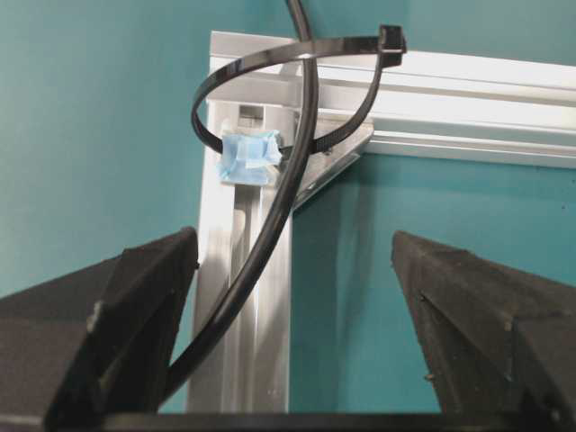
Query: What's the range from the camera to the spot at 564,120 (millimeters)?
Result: 208 millimeters.
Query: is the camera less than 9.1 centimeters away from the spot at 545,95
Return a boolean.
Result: False
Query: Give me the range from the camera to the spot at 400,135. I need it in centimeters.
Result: 21.0 centimeters.
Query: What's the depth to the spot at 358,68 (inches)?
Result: 7.8 inches.
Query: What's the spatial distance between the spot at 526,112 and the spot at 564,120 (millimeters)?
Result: 14 millimeters.
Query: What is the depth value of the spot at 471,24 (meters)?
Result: 0.252 meters.
